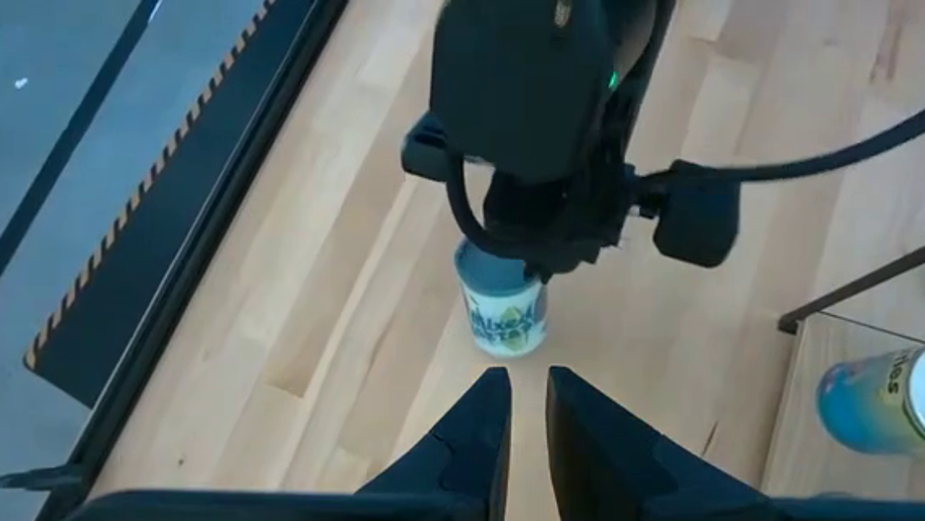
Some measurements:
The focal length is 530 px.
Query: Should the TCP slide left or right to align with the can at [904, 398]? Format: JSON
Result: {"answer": "right"}
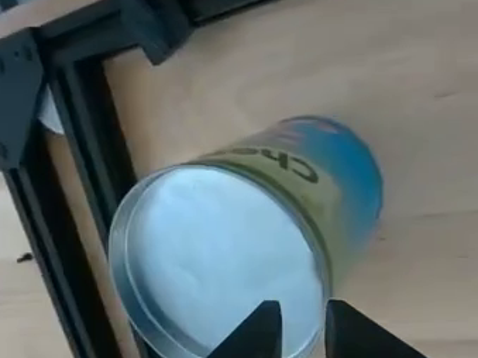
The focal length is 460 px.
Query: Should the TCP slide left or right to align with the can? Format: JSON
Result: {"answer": "left"}
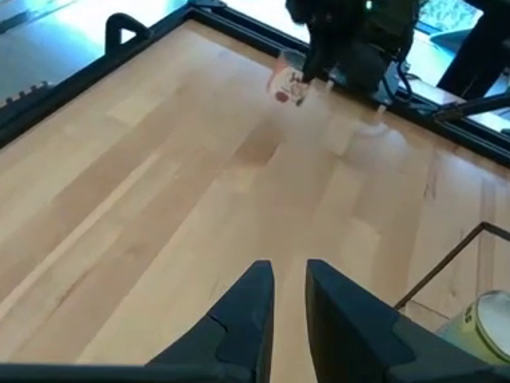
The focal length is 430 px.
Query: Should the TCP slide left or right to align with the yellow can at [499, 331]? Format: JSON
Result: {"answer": "right"}
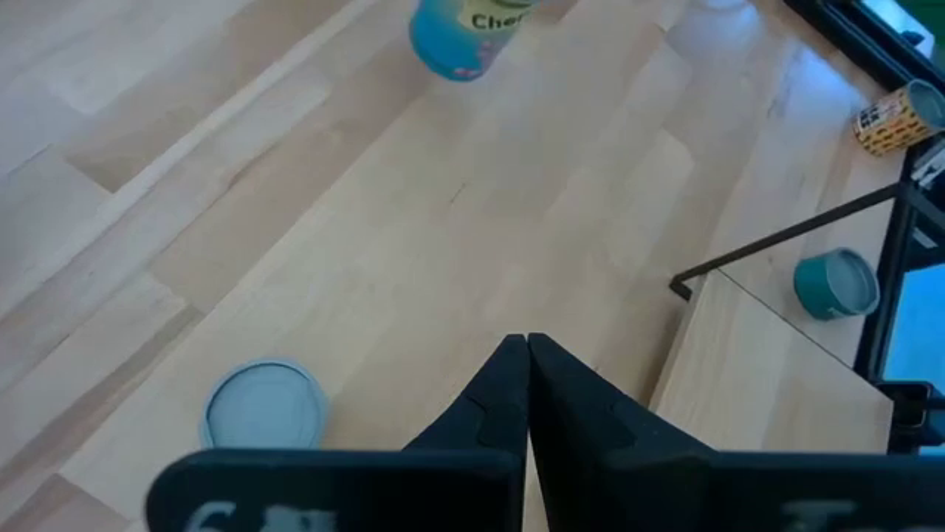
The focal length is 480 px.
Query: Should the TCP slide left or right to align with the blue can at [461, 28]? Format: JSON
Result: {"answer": "left"}
